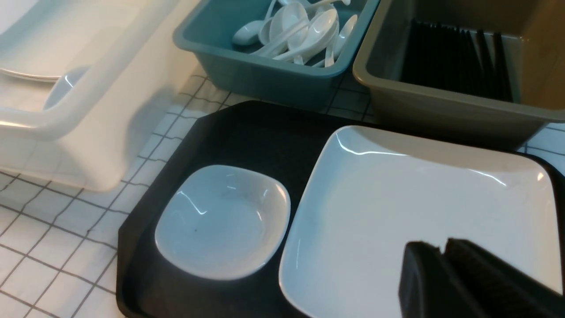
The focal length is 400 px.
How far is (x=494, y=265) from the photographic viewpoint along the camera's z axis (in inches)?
3.71

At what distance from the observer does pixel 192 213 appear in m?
0.434

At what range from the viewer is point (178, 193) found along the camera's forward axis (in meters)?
0.423

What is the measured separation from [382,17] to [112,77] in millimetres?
329

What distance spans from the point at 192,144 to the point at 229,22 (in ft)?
0.714

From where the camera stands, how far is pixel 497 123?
1.417 feet

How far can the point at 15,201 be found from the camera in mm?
480

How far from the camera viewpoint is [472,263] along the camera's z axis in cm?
9.5

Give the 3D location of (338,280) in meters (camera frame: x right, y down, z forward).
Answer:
(0.047, 0.110, 0.385)

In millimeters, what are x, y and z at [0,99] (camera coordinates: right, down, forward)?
(-427, -99, 589)

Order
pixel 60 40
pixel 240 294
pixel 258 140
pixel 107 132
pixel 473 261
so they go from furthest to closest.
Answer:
pixel 60 40
pixel 258 140
pixel 107 132
pixel 240 294
pixel 473 261

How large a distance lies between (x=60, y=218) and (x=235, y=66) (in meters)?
0.270

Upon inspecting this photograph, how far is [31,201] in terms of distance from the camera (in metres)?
0.478

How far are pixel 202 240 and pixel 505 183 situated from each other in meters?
0.335

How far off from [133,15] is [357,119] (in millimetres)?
466

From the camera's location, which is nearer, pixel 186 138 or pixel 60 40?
pixel 186 138

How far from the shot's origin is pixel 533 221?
1.351 ft

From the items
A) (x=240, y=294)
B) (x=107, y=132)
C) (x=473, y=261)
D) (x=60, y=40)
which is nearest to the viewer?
(x=473, y=261)

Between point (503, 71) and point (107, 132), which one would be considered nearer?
point (107, 132)

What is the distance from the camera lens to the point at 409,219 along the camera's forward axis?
42.4 cm

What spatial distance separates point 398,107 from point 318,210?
0.152 meters

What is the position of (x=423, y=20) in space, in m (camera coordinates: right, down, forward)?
(0.216, -0.237, 0.652)

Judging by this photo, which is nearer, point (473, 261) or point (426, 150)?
point (473, 261)
